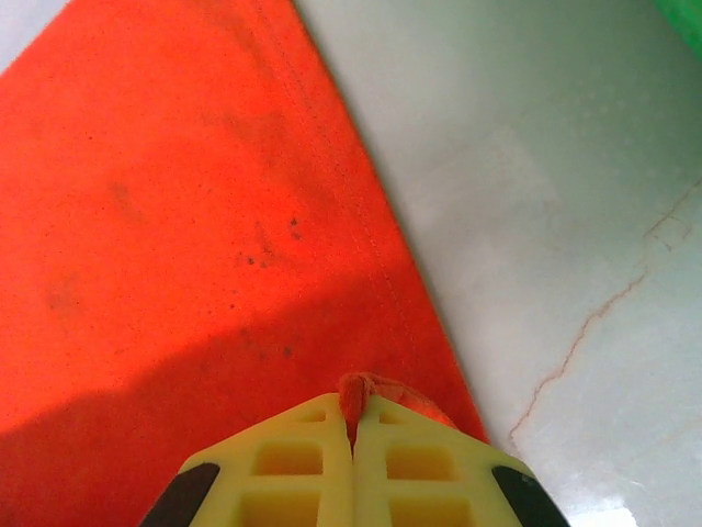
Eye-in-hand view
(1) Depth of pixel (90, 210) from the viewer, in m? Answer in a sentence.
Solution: The distance from the camera to pixel (90, 210) is 0.200 meters.
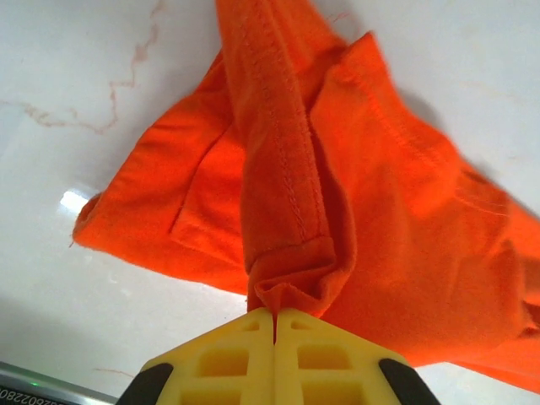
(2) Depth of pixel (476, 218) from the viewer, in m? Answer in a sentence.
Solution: The distance from the camera to pixel (476, 218) is 0.223 meters.
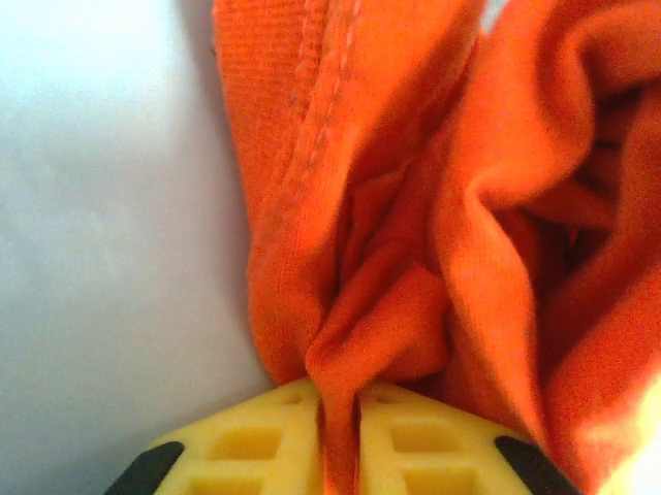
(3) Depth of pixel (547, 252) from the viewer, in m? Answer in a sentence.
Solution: The distance from the camera to pixel (547, 252) is 0.083 meters.
